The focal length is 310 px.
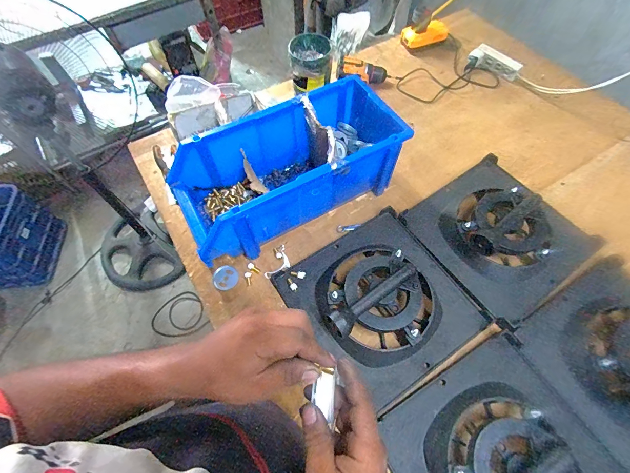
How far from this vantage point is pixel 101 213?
1.585 meters

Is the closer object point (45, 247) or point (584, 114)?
point (584, 114)

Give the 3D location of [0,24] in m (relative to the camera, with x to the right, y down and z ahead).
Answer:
(-0.939, -0.633, 0.915)

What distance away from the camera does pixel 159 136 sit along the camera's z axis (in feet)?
2.654

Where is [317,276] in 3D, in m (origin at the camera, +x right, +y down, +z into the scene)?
(0.005, 0.078, 0.602)

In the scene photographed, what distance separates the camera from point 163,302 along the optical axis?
4.711 feet

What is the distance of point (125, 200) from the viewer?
170.2 centimetres

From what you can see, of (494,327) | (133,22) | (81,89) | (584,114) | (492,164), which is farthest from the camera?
(81,89)

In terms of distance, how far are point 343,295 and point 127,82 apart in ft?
6.166

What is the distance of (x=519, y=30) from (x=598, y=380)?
38.76 inches

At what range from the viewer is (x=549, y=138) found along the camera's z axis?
791 millimetres

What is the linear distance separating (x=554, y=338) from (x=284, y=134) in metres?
0.646

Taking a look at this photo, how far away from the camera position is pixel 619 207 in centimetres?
70.2

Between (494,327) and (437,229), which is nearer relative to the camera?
(494,327)

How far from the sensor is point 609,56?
819mm

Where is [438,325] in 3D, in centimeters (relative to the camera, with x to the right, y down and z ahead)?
(22.9, 16.4, 56.7)

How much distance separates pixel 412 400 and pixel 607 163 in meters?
0.754

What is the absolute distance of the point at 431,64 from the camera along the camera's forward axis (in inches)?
36.74

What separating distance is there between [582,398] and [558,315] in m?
0.136

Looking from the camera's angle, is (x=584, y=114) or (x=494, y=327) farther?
(x=584, y=114)

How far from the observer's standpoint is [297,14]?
1.803 meters

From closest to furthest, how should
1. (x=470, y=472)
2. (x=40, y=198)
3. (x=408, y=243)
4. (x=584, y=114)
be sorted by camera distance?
(x=470, y=472), (x=408, y=243), (x=584, y=114), (x=40, y=198)

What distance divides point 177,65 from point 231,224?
1.632 m
